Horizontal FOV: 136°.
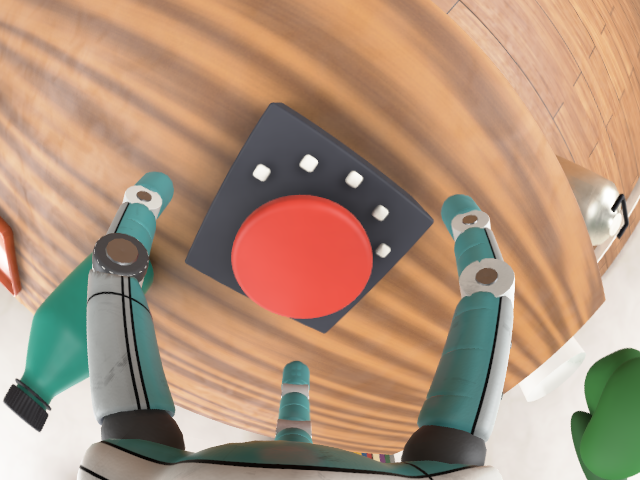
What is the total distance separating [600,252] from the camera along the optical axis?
1.269 m

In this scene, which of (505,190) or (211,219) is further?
(505,190)

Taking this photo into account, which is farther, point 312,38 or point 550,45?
point 550,45

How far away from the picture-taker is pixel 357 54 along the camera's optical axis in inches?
5.80

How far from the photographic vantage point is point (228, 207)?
0.494ft

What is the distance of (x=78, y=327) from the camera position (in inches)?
4.74

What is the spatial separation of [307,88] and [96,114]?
0.177 meters

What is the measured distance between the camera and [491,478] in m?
0.028

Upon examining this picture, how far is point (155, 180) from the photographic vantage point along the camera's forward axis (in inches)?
3.88

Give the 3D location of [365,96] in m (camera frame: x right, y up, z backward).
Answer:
(0.031, 0.097, -0.162)

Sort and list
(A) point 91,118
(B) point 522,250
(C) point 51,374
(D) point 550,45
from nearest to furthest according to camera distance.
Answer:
(C) point 51,374 < (A) point 91,118 < (B) point 522,250 < (D) point 550,45

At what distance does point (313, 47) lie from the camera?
0.475ft

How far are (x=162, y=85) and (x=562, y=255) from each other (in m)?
0.438

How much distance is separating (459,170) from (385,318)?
6.25 inches

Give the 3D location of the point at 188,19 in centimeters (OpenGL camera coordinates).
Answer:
(-9.1, 15.3, -12.7)

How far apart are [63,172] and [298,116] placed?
238 millimetres

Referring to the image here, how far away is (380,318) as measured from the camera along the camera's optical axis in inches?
10.22

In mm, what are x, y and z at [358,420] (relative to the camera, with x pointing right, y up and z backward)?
(66, -309, -386)

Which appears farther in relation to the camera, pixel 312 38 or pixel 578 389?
pixel 578 389

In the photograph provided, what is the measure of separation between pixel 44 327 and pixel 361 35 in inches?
11.18

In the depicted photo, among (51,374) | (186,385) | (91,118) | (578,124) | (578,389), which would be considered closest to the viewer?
(51,374)

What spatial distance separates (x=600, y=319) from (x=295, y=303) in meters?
2.813

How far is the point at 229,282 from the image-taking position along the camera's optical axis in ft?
0.580
